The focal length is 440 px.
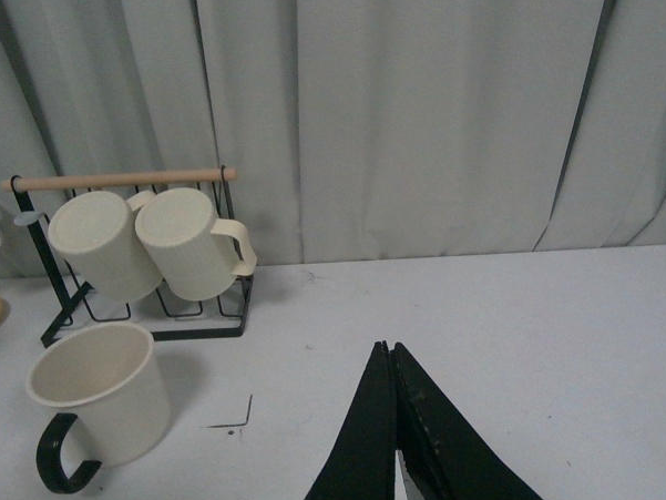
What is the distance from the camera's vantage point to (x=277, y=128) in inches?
19.97

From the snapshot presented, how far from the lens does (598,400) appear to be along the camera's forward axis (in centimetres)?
41.6

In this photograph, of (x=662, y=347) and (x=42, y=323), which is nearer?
(x=662, y=347)

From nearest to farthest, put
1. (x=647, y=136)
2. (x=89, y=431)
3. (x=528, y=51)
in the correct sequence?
(x=89, y=431) < (x=528, y=51) < (x=647, y=136)

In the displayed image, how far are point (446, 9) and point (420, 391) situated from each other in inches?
18.47

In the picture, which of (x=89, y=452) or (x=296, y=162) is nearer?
(x=89, y=452)

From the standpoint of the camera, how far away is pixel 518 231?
62.0 centimetres

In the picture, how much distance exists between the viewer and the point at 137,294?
18.34 inches

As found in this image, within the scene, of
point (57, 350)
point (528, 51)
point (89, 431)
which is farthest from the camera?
point (528, 51)

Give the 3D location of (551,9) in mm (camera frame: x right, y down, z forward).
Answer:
(223, -246, 446)

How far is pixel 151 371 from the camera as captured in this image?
0.357 metres

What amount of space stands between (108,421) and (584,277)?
58.5 cm

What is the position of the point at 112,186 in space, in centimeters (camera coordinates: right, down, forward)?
(-24.6, -7.1, 49.1)

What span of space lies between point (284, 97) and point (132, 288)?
0.262m

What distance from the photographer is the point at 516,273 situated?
608mm

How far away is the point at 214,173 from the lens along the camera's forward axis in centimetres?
47.2

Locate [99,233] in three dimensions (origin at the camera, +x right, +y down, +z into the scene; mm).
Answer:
(-215, -15, 405)

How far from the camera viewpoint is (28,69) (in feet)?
1.558

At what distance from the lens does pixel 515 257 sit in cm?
64.6

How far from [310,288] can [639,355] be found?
0.384 metres

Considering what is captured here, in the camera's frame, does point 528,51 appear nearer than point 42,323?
Yes

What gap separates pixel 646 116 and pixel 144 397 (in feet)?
1.995

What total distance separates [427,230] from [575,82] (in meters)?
0.247
